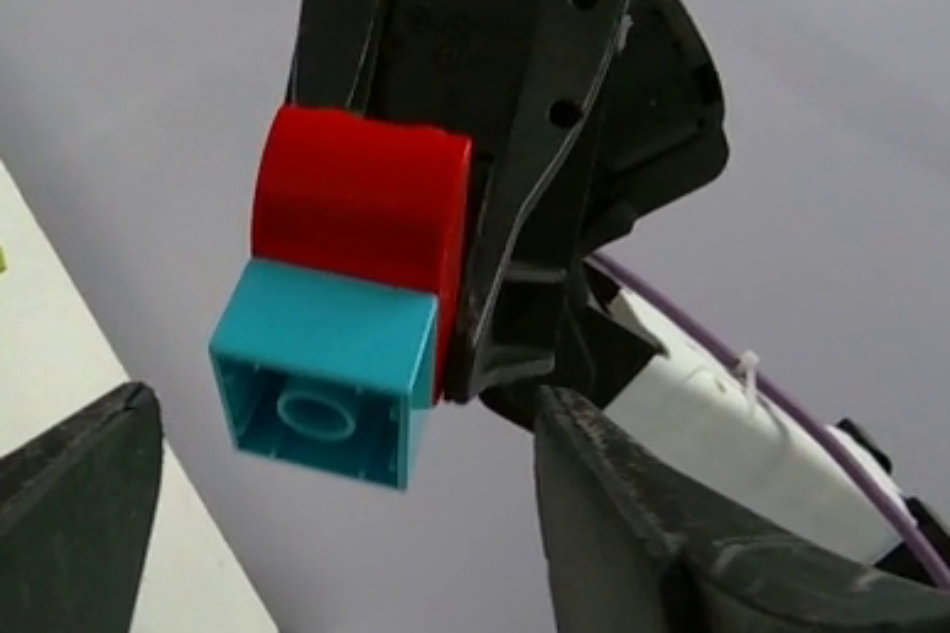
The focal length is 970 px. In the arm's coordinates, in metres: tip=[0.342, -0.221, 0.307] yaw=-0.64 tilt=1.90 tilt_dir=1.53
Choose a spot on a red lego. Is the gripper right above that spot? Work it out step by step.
Red lego: at (362, 202)
Spot straight below the gripper: (344, 404)
Gap right in the picture ≈ -0.025 m
Gap up in the picture ≈ 0.005 m
Picture right, in the arm's axes = (cos(yaw), sin(yaw)) = (cos(-0.64), sin(-0.64)) = (0.802, -0.597)
Picture up, in the arm's axes = (-sin(yaw), cos(yaw)) = (0.597, 0.802)
Move = gap right × picture right + gap up × picture up = -0.025 × (0.802, -0.597) + 0.005 × (0.597, 0.802) = (-0.017, 0.019) m
New position = tip + move = (0.342, -0.221) + (-0.017, 0.019) = (0.325, -0.202) m
Length of the move = √((-0.017)² + 0.019²) = 0.025 m
Lined up (within 0.02 m)? 0.025 ≥ 0.02, so no
